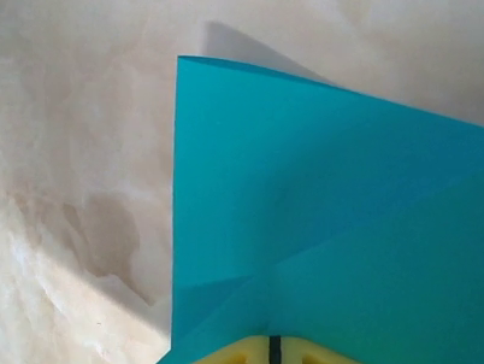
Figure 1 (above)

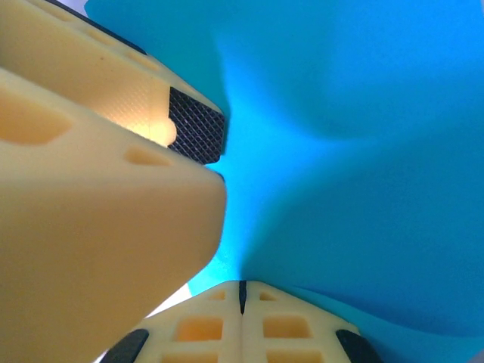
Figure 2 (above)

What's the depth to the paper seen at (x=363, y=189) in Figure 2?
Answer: The depth of the paper seen at (x=363, y=189) in Figure 2 is 60 millimetres.
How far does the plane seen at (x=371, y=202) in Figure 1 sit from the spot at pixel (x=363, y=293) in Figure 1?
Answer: The distance separating the spot at pixel (x=363, y=293) in Figure 1 and the plane seen at (x=371, y=202) in Figure 1 is roughly 15 millimetres.
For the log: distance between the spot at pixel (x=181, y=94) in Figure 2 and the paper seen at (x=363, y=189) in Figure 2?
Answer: The segment joining the spot at pixel (x=181, y=94) in Figure 2 and the paper seen at (x=363, y=189) in Figure 2 has a length of 49 millimetres.
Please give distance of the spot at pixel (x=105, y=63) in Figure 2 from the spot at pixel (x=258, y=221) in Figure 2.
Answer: The 3D distance between the spot at pixel (x=105, y=63) in Figure 2 and the spot at pixel (x=258, y=221) in Figure 2 comes to 55 millimetres.
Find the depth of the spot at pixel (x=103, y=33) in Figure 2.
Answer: The depth of the spot at pixel (x=103, y=33) in Figure 2 is 80 millimetres.
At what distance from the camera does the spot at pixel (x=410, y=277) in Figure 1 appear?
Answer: Looking through the camera, the spot at pixel (x=410, y=277) in Figure 1 is about 68 millimetres away.
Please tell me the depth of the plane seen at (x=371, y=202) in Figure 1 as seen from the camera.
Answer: Along the camera's viewing axis, the plane seen at (x=371, y=202) in Figure 1 is 72 millimetres out.
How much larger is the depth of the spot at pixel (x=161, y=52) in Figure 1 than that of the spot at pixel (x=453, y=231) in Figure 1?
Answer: The offset in depth of the spot at pixel (x=161, y=52) in Figure 1 relative to the spot at pixel (x=453, y=231) in Figure 1 is 38 millimetres.
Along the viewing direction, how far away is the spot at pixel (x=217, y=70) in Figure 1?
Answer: The camera is separated from the spot at pixel (x=217, y=70) in Figure 1 by 86 millimetres.
